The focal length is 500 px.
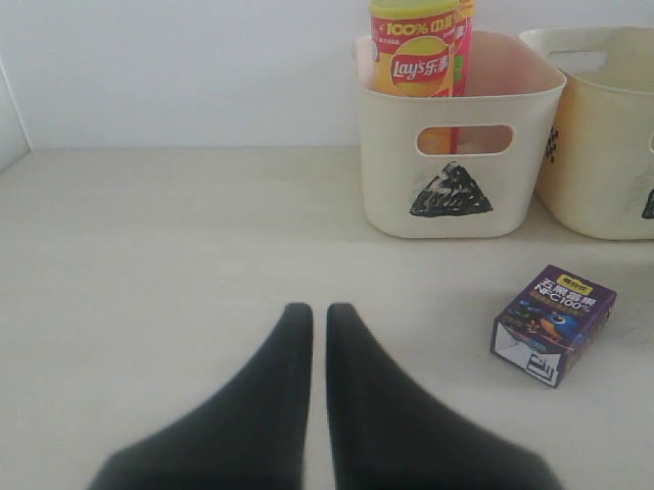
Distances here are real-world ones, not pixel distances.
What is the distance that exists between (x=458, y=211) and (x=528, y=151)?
0.078 meters

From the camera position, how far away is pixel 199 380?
1.151ft

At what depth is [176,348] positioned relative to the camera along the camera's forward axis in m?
0.377

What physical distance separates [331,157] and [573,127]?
0.301 meters

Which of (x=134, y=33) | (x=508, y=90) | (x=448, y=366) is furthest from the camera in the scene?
(x=134, y=33)

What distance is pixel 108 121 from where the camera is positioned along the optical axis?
0.688 meters

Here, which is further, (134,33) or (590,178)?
(134,33)

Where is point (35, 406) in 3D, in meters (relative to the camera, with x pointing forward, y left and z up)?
(0.338, 0.193, -0.123)

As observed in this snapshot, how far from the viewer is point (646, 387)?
0.330m

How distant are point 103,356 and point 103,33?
1.415 ft

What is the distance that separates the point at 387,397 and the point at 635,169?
1.435ft

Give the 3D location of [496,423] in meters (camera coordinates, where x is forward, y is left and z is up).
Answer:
(0.313, -0.105, -0.124)

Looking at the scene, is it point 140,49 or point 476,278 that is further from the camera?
point 140,49

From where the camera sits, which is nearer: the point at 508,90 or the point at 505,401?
the point at 505,401

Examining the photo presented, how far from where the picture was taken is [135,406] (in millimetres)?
335

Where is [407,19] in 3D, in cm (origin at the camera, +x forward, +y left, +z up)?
(37.7, -6.1, 15.1)

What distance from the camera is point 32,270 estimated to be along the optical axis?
471mm

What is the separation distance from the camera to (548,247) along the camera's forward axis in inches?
18.48

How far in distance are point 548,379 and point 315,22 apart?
46.7 centimetres

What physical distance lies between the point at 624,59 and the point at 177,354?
1.952 ft

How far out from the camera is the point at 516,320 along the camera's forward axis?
0.342 m

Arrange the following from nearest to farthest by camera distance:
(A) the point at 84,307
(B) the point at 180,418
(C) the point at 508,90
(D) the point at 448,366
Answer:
(B) the point at 180,418 → (D) the point at 448,366 → (A) the point at 84,307 → (C) the point at 508,90

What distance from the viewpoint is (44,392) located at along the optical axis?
0.347 meters
